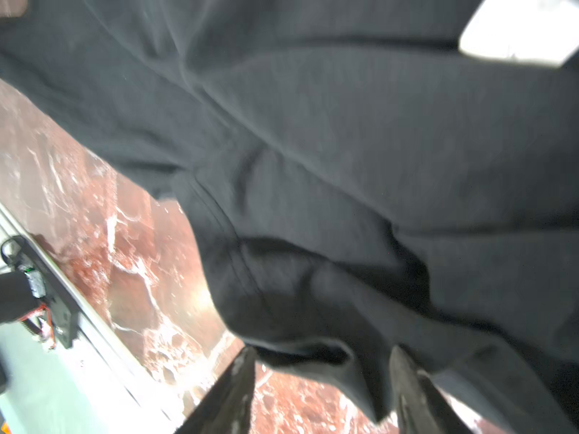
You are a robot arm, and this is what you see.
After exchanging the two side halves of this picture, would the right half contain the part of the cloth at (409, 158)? No.
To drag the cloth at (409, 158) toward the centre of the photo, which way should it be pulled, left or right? Left.
